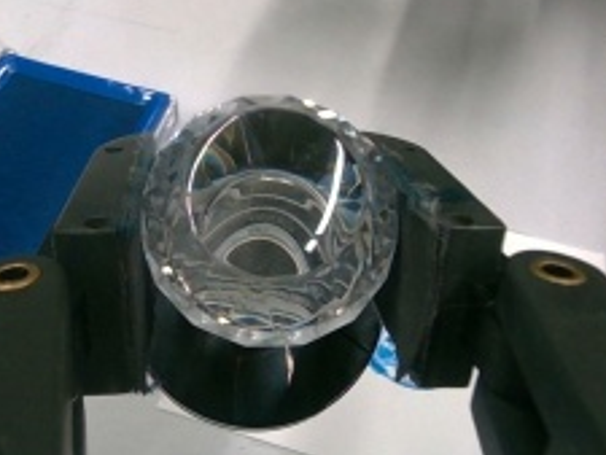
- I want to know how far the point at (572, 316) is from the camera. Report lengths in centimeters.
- The camera is 7.1 centimeters from the point at (572, 316).
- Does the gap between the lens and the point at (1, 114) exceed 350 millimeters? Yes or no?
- No
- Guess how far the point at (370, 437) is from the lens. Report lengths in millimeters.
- About 200 millimeters from the camera.
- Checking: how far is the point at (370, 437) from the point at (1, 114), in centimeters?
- About 19.6 centimeters apart.
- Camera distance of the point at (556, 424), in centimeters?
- That's 6.4 centimeters.
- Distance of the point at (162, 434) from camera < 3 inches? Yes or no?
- No
